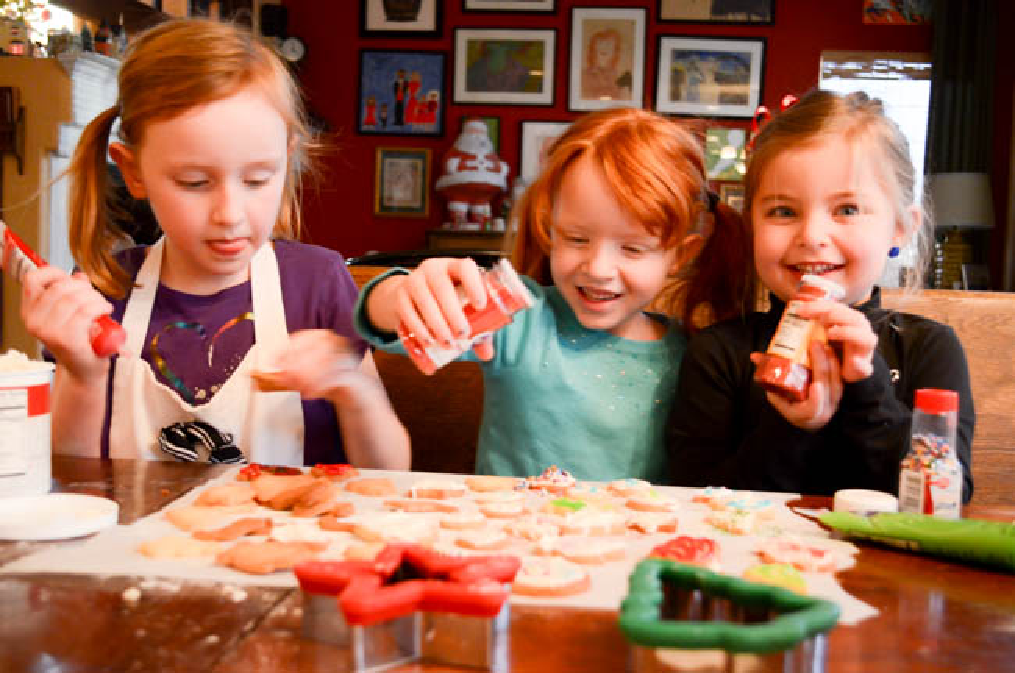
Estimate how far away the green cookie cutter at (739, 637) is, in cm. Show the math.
Opposite edges: (627, 582), (836, 625)
Actual size parallel to the image plane ~ 13.5 cm
Apparent size = sqrt((836 - 627)**2 + (625 - 582)**2) = 213 px
Focal length ~ 910 px
Distance = focal length * actual size / apparent size = 910 * 13.5 / 213 = 57.7 cm
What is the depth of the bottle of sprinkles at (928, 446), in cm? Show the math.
Opposite edges: (936, 388), (931, 516)
Actual size parallel to the image plane ~ 12.4 cm
Apparent size = sqrt((936 - 931)**2 + (516 - 388)**2) = 128 px
Distance = focal length * actual size / apparent size = 910 * 12.4 / 128 = 88.2 cm
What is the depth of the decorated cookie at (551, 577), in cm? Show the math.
Opposite edges: (514, 579), (590, 579)
Actual size parallel to the image plane ~ 5.7 cm
Apparent size = 590 - 514 = 76 px
Distance = focal length * actual size / apparent size = 910 * 5.7 / 76 = 68.2 cm
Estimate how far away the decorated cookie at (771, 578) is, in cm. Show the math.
Opposite edges: (745, 571), (807, 586)
Actual size parallel to the image plane ~ 5.0 cm
Apparent size = sqrt((807 - 745)**2 + (586 - 571)**2) = 64 px
Distance = focal length * actual size / apparent size = 910 * 5.0 / 64 = 71.1 cm
